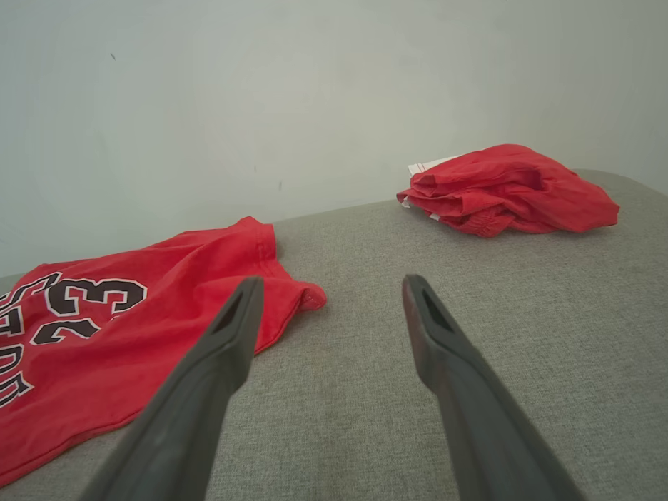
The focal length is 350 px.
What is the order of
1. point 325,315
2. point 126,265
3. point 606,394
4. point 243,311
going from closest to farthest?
point 243,311 < point 606,394 < point 325,315 < point 126,265

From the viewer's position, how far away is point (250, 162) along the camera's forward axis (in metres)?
0.566

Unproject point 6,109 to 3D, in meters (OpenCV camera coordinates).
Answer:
(-0.504, -0.217, 0.529)

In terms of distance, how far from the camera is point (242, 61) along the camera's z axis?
495 mm

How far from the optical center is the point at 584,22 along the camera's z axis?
1.485ft

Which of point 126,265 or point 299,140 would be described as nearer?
point 126,265

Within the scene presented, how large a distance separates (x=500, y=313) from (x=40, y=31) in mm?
678

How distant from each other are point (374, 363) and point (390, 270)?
0.094 m

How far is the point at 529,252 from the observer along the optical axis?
0.274 m

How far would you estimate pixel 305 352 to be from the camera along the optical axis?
0.230 metres

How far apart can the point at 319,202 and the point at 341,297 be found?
352mm

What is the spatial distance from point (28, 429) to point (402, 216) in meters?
0.338

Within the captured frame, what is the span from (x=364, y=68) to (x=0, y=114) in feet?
1.848

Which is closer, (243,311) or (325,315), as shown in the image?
(243,311)

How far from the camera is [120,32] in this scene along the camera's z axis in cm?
47.9

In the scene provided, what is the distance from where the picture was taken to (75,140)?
1.808 feet

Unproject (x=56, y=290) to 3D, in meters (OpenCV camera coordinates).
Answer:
(-0.234, 0.034, 0.298)

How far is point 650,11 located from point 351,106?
16.78 inches

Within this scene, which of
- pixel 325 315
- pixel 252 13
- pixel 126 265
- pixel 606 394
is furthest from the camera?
pixel 252 13

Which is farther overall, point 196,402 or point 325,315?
point 325,315

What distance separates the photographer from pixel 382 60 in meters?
0.489

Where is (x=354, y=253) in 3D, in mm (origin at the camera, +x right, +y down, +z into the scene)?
(19, 3, 322)

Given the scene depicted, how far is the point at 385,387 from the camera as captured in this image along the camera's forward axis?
0.197 m
